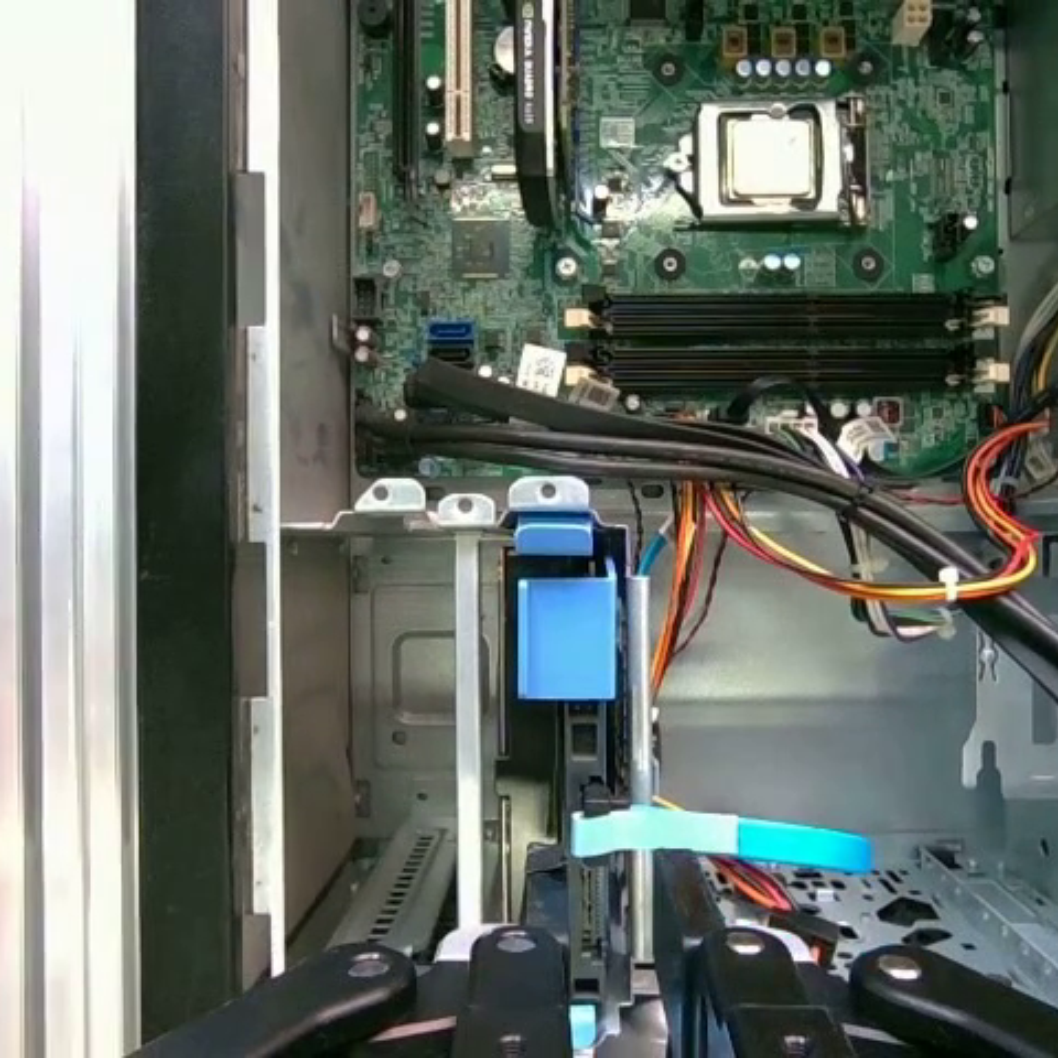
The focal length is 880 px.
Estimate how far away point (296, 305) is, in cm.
26.9
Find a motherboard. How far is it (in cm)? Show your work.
Pixel: (666, 208)
Endpoints: (356, 221), (998, 238)
Size in pixels = sqrt((998 - 356)**2 + (238 - 221)**2) = 642 px
Physical size ~ 24.3 cm
Distance from the camera = focal length * physical size / size in pixels = 880 * 24.3 / 642 = 33.3 cm
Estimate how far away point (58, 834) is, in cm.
34.6
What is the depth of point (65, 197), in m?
0.346
